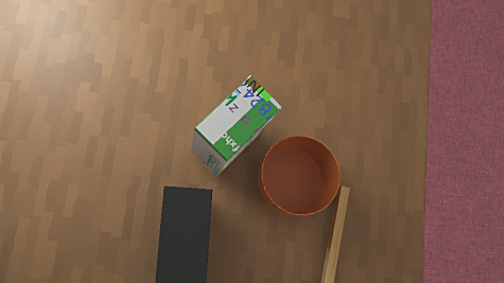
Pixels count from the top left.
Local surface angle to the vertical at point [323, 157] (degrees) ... 6
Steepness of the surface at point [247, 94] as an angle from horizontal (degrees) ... 0
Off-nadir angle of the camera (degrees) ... 15
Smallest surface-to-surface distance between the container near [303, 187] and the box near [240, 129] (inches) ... 0.8
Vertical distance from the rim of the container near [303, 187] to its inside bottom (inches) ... 1.8
